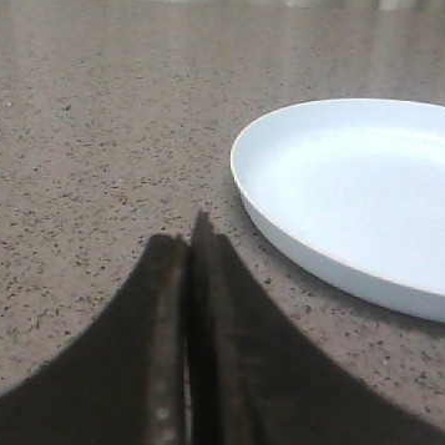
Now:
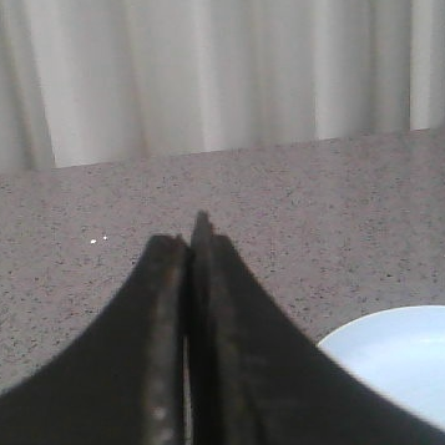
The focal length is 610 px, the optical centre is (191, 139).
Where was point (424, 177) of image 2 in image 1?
[389, 38]
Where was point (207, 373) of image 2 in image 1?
on the gripper
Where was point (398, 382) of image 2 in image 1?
[344, 160]
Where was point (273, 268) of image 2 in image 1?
[228, 79]
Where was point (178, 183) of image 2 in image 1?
[138, 18]
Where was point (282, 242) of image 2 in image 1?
[240, 64]
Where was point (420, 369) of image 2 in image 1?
[368, 154]
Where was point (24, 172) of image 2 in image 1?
out of view
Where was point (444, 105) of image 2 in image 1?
out of view
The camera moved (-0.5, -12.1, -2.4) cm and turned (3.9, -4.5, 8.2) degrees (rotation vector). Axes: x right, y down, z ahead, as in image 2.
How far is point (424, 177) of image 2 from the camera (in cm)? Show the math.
In image 1: (389, 38)
Lens distortion: small
With the camera's turn undone = (389, 38) rotated by (-3.9, 4.5, -8.2) degrees = (427, 47)
Disparity in y = 47 - 177 = -130 px
Pixels from centre = 47 - 139 = -92 px
Depth = (focal length · move down - pixels from centre · move ahead) / disparity = (610 · (-12.1) - (-92) · (-2.4)) / (-130) = (-7381 - 220.8) / (-130) = -7601.8 / (-130) = 58.5 cm
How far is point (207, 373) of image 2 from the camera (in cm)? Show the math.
In image 1: it moves with the camera, so can't triangulate
Estimated depth ≈ 8.5 cm
